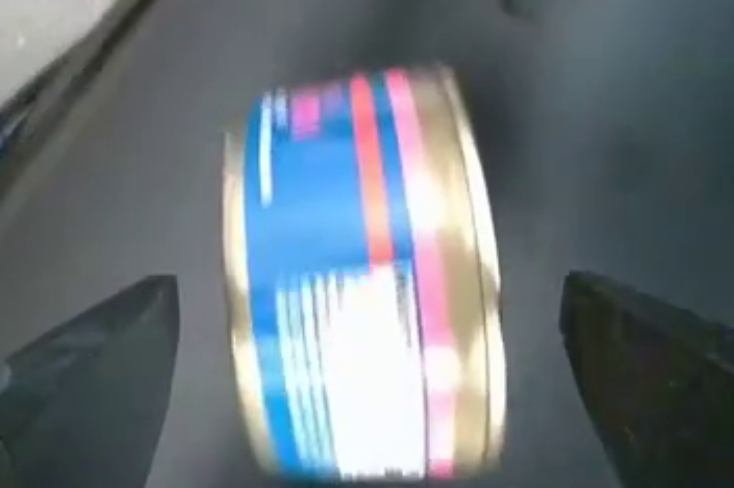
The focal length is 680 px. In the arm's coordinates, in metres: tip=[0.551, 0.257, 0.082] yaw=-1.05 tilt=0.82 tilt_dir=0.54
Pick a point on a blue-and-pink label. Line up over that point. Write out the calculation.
Blue-and-pink label: pixel (365, 311)
Spot straight below the gripper: (377, 302)
Offset right in the image ≈ -0.001 m
Offset up in the image ≈ -0.002 m
Image right, in the arm's axes = (cos(yaw), sin(yaw)) = (cos(-1.05), sin(-1.05)) = (0.498, -0.867)
Image up, in the arm's axes = (-sin(yaw), cos(yaw)) = (0.867, 0.498)
Move = offset right × image right + offset up × image up = -0.001 × (0.498, -0.867) + (-0.002) × (0.867, 0.498) = (-0.002, 0.000) m
Goal = tip + move = (0.551, 0.257) + (-0.002, 0.000) = (0.549, 0.257) m
Distance to move = √((-0.002)² + 0.000²) = 0.002 m
Lined up to begin with (within 0.02 m)? 0.002 < 0.02, so yes
